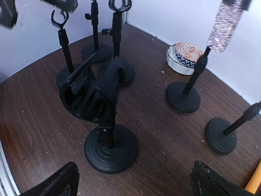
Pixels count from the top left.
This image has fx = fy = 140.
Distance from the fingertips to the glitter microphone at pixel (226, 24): 23.0 cm.
